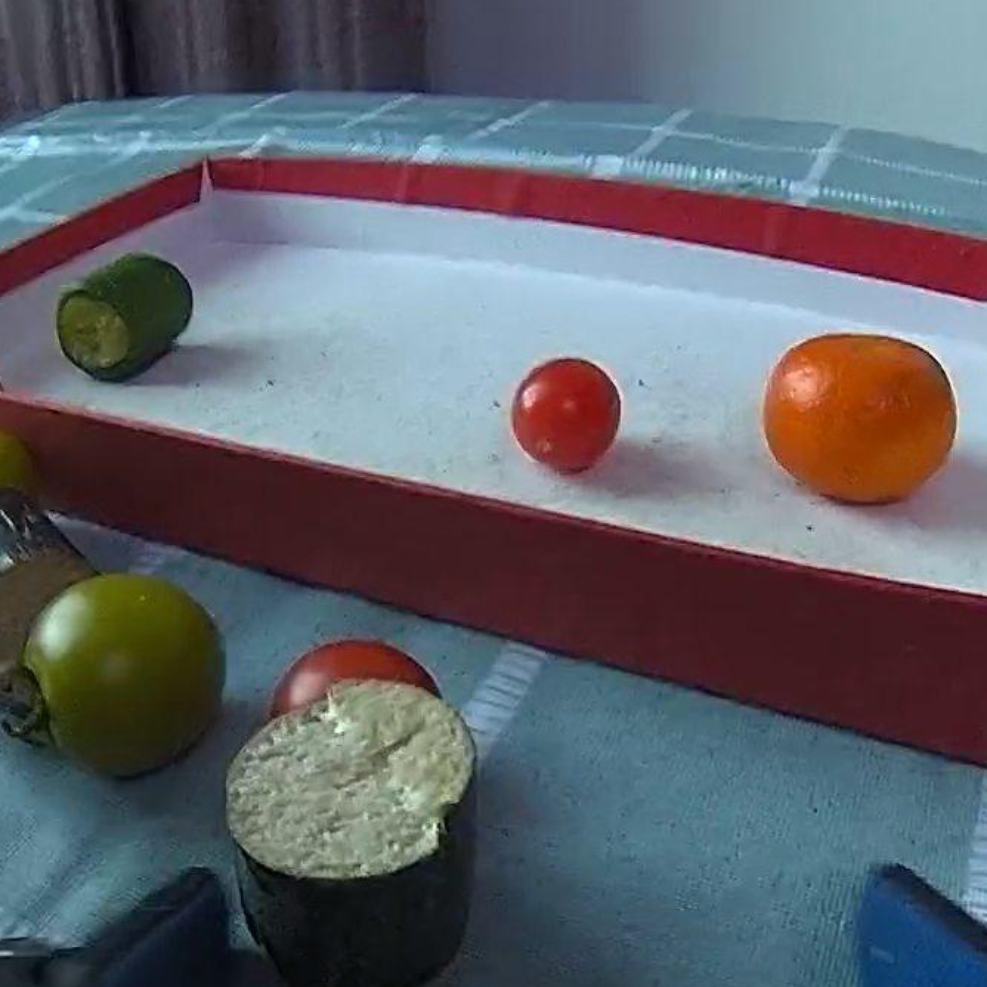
(1) Split the photo with one vertical cut so the green tomato at column 126, row 658 and the red tomato at column 569, row 405 land in different parts: is the red tomato at column 569, row 405 in the right or left part?
Solution: right
(2) If you read the photo like a line of English text, does the tray at column 675, row 585 come before or after the middle?
Solution: after
(3) Was the camera aimed too far right to have the orange at column 856, row 411 centred?
Solution: no
(4) Packing a shelf left to right in the order shown in the photo, does the red tomato at column 569, row 405 go in after or before the orange at column 856, row 411?
Solution: before
